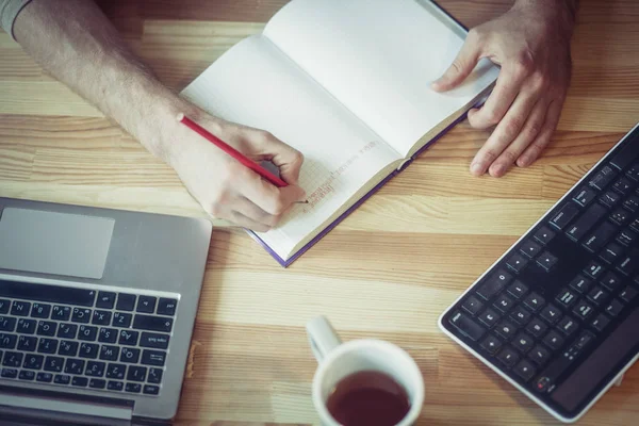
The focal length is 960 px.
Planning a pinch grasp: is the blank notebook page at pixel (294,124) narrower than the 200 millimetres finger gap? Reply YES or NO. YES
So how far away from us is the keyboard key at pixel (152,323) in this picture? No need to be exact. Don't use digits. eight hundred sixty-six millimetres
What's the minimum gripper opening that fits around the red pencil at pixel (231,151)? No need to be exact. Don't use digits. seven millimetres
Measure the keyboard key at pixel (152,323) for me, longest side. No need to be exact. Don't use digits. thirty-five millimetres
